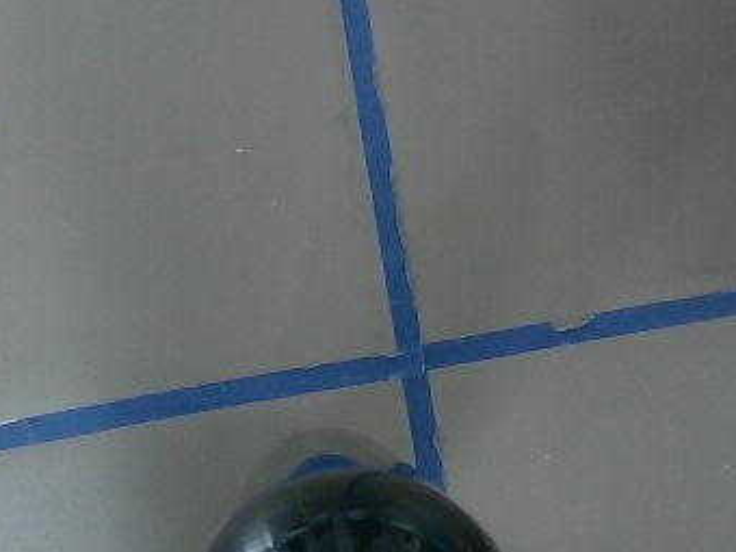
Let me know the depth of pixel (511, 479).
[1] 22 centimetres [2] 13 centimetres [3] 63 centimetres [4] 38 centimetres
[4] 38 centimetres
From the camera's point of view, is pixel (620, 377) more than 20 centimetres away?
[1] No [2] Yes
[2] Yes
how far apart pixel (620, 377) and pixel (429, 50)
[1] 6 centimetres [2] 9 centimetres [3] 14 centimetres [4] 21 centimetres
[3] 14 centimetres
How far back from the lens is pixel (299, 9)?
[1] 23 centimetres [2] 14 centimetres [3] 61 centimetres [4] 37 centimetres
[4] 37 centimetres
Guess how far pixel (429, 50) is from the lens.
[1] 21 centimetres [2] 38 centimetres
[2] 38 centimetres
